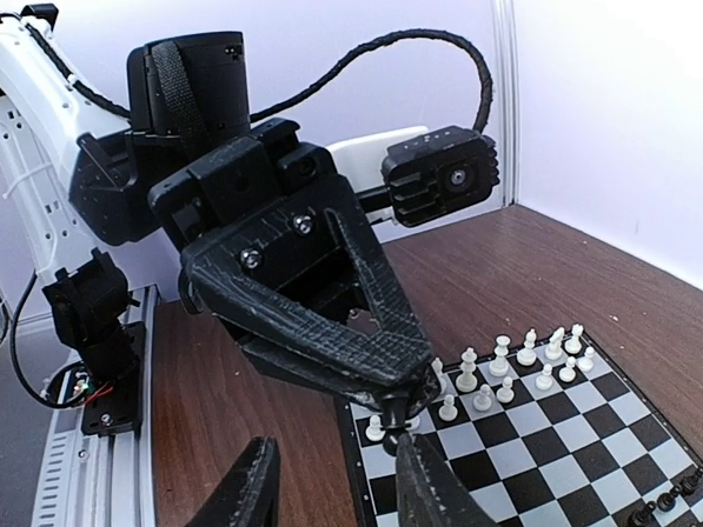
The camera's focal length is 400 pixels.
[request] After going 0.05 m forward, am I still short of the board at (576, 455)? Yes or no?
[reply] yes
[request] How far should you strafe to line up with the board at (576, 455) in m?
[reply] 0.188 right
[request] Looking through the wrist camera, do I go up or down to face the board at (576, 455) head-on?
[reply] down
